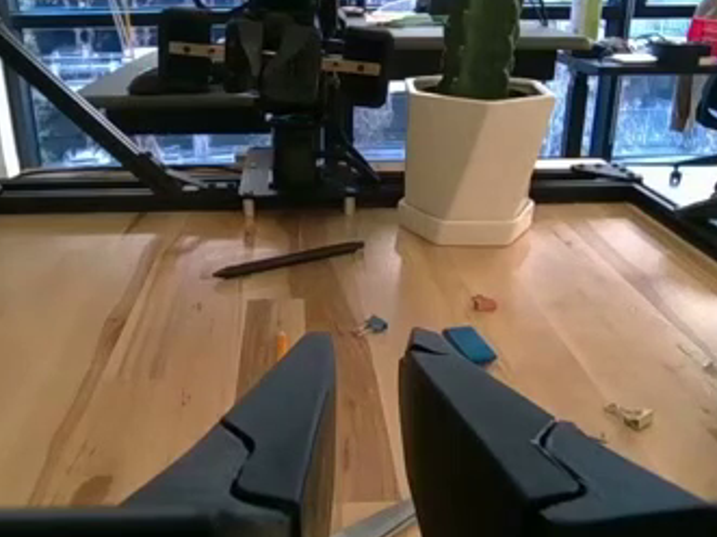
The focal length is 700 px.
(1) Let me know the depth of the spot at <345, 525>. Use millimetres. Roughly is fine.
Solution: Its depth is about 339 mm.
(2) Let me know the depth of the spot at <423, 230>. Use millimetres. Roughly is fine.
Solution: Its depth is about 687 mm.
(3) Let me know the depth of the spot at <193, 256>. Use millimetres. Roughly is fine.
Solution: Its depth is about 637 mm.
(4) Let me know the depth of the spot at <152, 304>. Use millimetres. Roughly is fine.
Solution: Its depth is about 547 mm.
(5) Let me know the depth of the spot at <577, 146>. Use millimetres. Roughly is fine.
Solution: Its depth is about 3165 mm.
(6) Let me know the depth of the spot at <308, 126>. Use millimetres. Roughly is fine.
Solution: Its depth is about 735 mm.
(7) Estimate the distance that separates the spot at <308, 126> and the spot at <152, 304>. Use millimetres. Roughly is fine.
Solution: Roughly 280 mm.
